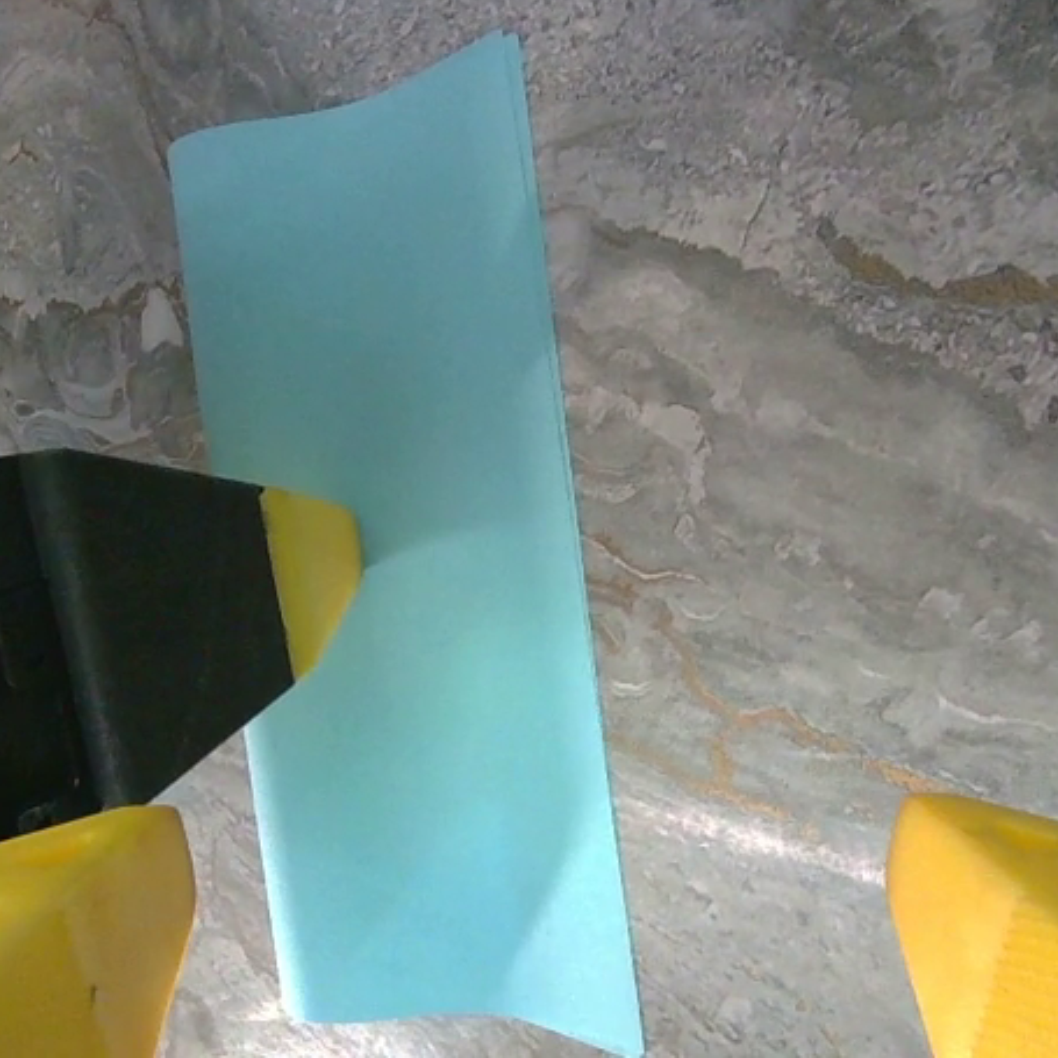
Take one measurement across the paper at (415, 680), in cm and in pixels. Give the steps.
True span ≈ 20.3 cm
Edge pixels: (345, 108), (457, 1012)
Apparent span = √((457 - 345)² + (1012 - 108)²) = 911 px
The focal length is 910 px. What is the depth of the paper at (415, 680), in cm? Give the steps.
Depth = focal length · true span / apparent span = 910 · 20.3 / 911 = 20.3 cm
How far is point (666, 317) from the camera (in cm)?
15.4
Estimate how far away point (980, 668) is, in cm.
12.8
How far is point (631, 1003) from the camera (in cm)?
17.3
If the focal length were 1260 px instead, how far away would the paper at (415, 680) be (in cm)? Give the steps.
Depth = focal length · true span / apparent span = 1260 · 20.3 / 911 = 28.1 cm
